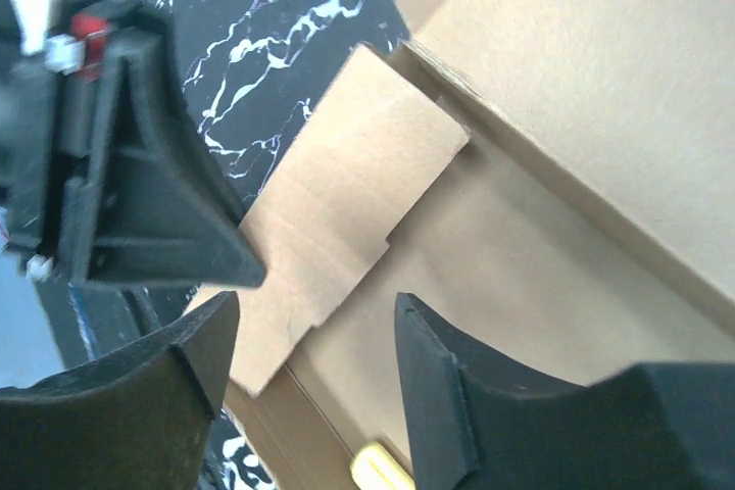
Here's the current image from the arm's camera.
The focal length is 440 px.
Prompt: Sideways move to line up with the box at pixel (526, 250), please. Use centimetres.
Response: Right 9.6 cm

Prompt: How far must the jaws travel forward to reach the level of the box at pixel (526, 250), in centimetres?
Response: ~4.6 cm

